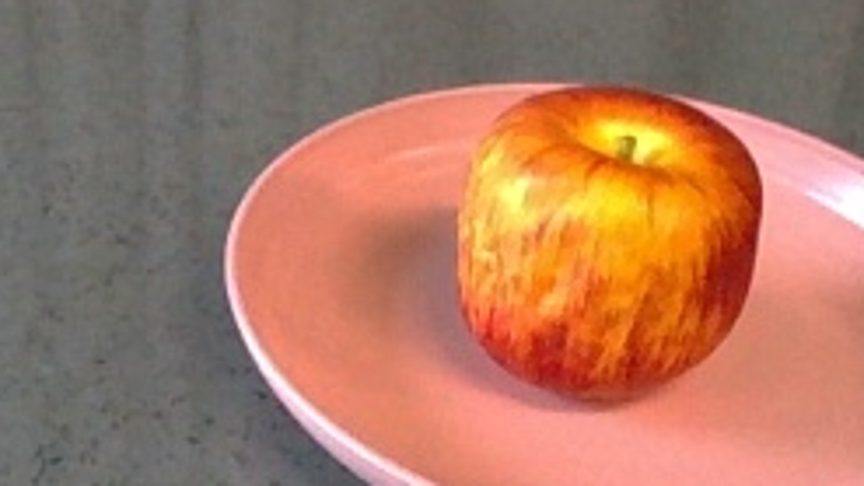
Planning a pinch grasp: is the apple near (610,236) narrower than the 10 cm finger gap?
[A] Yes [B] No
A
